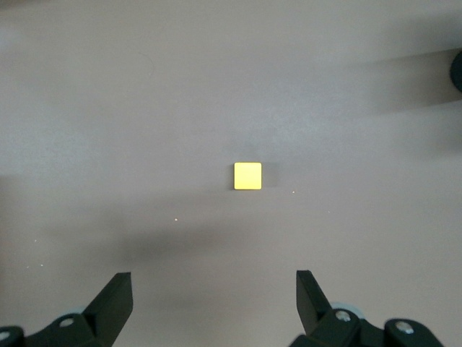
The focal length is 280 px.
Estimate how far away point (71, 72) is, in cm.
56.1
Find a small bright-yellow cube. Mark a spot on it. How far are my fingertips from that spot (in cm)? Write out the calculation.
Where the fingertips would meet: pixel (214, 276), depth ≈ 16.4 cm
Small bright-yellow cube: pixel (247, 173), depth ≈ 52.0 cm
Ahead = object depth - fingertip depth = 52.0 - 16.4 = 35.6 cm
Right of the fingertips ≈ 3.9 cm
Down from the fingertips ≈ -6.3 cm
Total distance = √(ahead² + right² + down²) = √(35.6² + 3.9² + (-6.3)²) = 36.4 cm
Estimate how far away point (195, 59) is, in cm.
54.8
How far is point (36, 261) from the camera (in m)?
0.597
